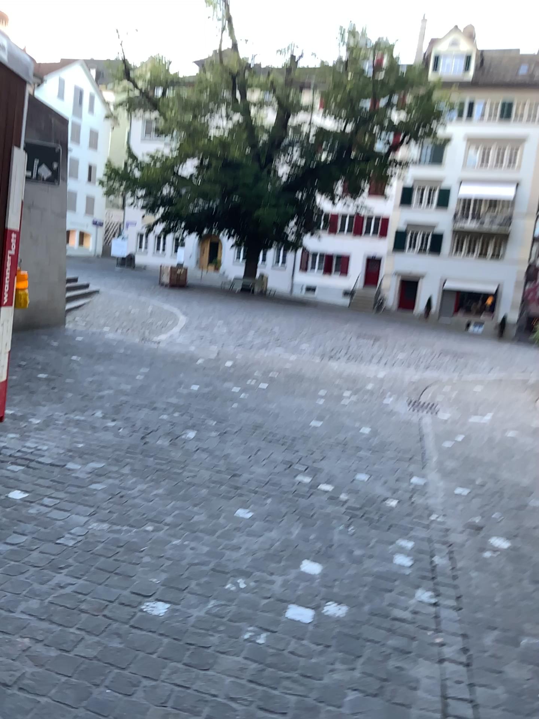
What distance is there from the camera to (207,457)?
4152 mm

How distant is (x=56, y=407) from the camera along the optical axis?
4.80 metres

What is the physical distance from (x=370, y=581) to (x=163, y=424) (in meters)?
2.35

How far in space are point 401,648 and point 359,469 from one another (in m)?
2.19

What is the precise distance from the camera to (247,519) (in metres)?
3.26

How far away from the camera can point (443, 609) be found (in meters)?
2.64

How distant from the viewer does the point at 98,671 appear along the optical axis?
190cm

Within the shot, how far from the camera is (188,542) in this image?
2.89 m

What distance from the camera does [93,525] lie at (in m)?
2.92

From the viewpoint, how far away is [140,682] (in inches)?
73.4

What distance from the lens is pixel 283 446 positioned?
467 centimetres

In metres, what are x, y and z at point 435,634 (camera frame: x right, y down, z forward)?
(0.68, 1.15, 2.43)

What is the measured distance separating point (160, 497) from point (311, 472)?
1.24 meters

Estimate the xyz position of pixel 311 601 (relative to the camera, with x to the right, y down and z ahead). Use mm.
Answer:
(183, 1056, 2535)

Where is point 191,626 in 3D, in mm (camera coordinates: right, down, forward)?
(-288, 1020, 2223)

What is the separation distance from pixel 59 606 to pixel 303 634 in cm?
92

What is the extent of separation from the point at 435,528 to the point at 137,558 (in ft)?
5.95
